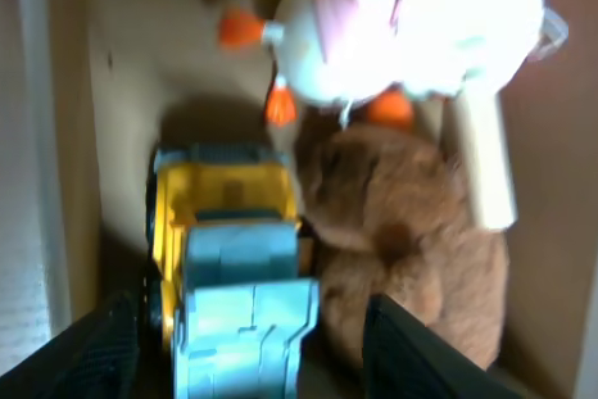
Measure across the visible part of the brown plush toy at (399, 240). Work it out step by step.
Actual size ~ 7.2 cm
Edges: (320, 242), (505, 239)
Size in the image = sqrt((505 - 320)**2 + (242 - 239)**2) = 185 px
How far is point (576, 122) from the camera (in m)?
0.15
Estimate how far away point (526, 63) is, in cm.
16.6
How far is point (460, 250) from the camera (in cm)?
14.7
